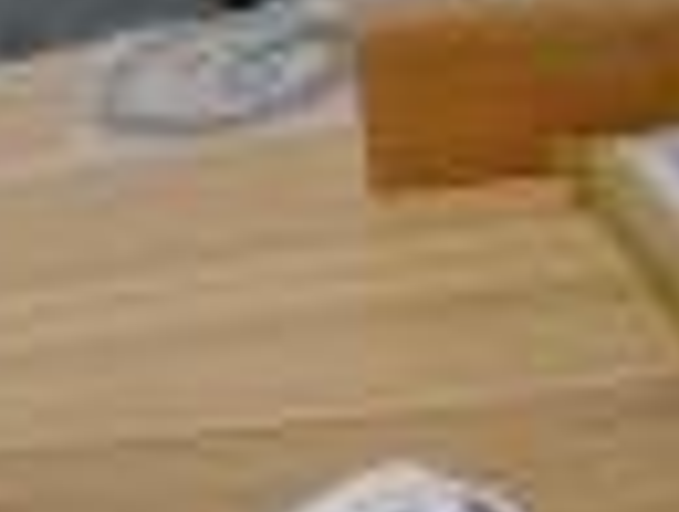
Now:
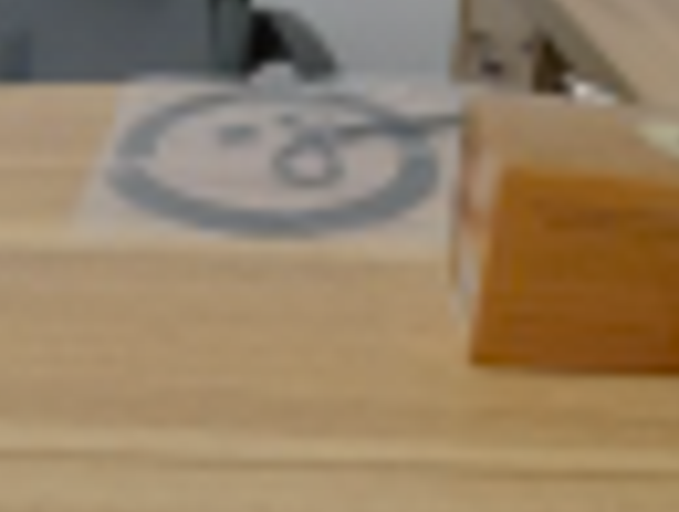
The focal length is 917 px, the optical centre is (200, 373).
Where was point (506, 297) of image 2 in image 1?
[384, 132]
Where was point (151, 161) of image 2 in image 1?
[122, 97]
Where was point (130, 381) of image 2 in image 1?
[108, 252]
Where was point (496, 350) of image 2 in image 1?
[390, 177]
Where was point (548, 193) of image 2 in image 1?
[392, 45]
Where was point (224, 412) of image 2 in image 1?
[179, 259]
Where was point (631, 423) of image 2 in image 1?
[508, 213]
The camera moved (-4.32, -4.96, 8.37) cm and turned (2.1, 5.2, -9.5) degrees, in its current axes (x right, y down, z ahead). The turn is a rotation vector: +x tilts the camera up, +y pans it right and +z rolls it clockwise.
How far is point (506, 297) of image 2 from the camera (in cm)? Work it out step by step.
In image 1: (384, 132)
Lens distortion: too large to triangulate
Depth ≈ 28.7 cm
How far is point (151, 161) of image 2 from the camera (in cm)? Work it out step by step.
In image 1: (122, 97)
Lens distortion: too large to triangulate
Depth ≈ 43.6 cm
